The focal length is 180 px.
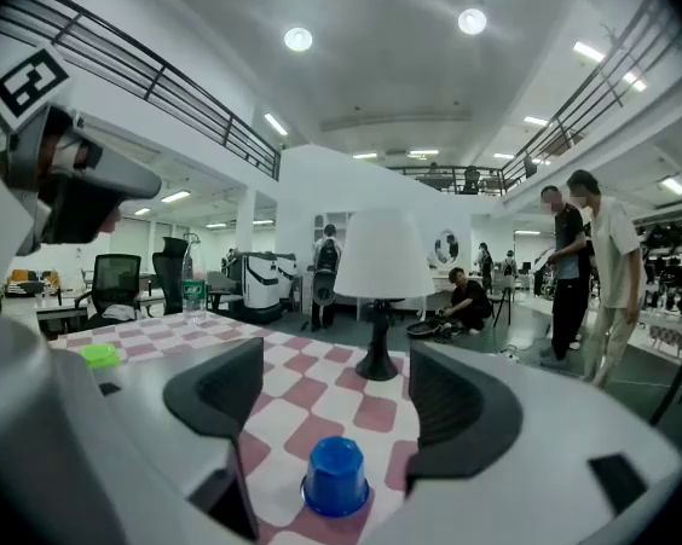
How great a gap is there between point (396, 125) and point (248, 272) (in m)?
6.795

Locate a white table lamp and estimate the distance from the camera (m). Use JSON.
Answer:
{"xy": [380, 277], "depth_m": 0.310}

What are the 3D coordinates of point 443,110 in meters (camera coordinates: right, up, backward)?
(3.415, 5.148, -4.205)

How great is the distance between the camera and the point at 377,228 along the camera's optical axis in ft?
1.106

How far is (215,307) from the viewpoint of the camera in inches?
64.15

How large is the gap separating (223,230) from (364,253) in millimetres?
7767

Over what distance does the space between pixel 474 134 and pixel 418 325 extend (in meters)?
6.730

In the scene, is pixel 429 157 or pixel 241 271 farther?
pixel 429 157

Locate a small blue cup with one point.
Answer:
[334, 479]

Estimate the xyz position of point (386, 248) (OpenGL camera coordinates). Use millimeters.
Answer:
(82, 43, -322)

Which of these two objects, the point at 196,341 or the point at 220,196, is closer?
the point at 196,341

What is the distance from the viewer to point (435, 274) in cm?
299.1

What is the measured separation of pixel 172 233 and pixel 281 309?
5.871 m

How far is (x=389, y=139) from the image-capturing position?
20.008 feet

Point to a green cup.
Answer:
(97,355)

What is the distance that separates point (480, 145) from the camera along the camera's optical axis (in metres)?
4.591

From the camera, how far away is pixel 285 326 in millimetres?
2603

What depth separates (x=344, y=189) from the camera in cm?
339.1

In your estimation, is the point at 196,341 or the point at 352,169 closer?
the point at 196,341

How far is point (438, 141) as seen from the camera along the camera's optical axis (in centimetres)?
578.3
